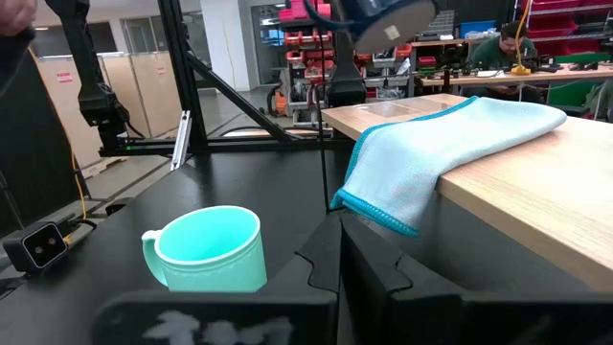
<question>If the navy mug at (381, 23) and the turquoise cup were packed into a tray keeping their left-to-right order from the photo, which end would the navy mug go in, left or right?
(A) right
(B) left</question>
<answer>(A) right</answer>
<question>Which direction, right or left, is a sideways-moving arm going if it passes over the turquoise cup before the navy mug?
(A) left
(B) right</question>
<answer>(B) right</answer>
